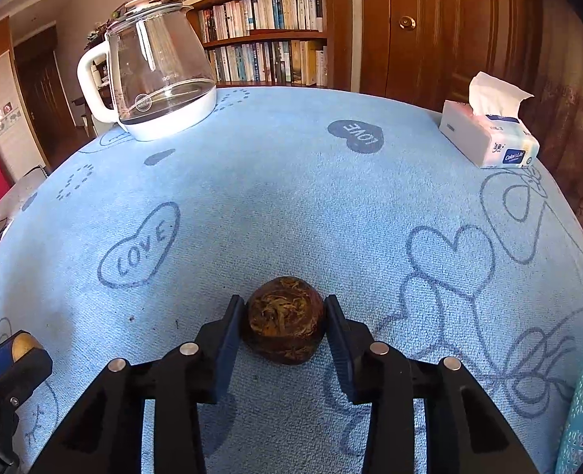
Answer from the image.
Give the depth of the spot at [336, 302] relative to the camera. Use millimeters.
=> 112 millimeters.
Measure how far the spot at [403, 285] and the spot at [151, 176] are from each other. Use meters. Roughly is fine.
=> 0.23 meters.
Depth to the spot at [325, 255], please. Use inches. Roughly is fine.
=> 6 inches.
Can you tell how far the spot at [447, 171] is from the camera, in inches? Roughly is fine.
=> 8 inches.
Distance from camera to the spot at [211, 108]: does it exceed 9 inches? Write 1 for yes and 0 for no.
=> 1
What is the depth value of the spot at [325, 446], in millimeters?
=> 81 millimeters.
